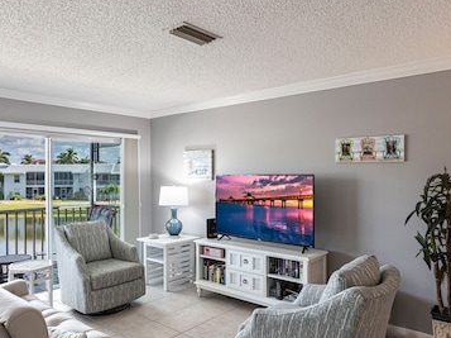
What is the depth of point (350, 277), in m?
2.041
